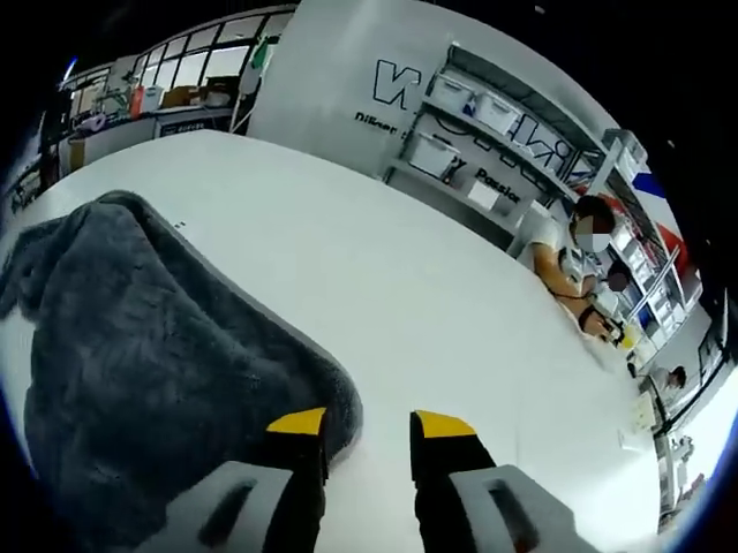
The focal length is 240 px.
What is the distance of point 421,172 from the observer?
1.618m

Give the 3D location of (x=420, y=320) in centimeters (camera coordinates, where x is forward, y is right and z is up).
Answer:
(29.0, 6.1, -3.0)

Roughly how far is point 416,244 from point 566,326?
0.478 m

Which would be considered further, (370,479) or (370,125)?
(370,125)

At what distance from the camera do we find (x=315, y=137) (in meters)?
1.930

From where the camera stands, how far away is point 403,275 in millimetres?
347

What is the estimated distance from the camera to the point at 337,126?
1.848 m

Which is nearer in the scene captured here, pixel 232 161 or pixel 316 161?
pixel 232 161

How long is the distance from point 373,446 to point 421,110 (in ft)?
7.755

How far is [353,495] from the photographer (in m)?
0.127

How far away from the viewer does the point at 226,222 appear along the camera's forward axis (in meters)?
0.287

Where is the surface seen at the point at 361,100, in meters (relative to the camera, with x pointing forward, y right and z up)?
(1.686, -0.079, 1.778)

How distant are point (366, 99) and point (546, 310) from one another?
7.279 feet

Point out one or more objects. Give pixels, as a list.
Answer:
- towel [150, 346]
- back wall [334, 69]

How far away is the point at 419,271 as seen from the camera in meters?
0.376

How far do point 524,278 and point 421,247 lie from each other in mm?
373

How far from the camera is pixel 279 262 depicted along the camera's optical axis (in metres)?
0.272

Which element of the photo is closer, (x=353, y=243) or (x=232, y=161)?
(x=353, y=243)
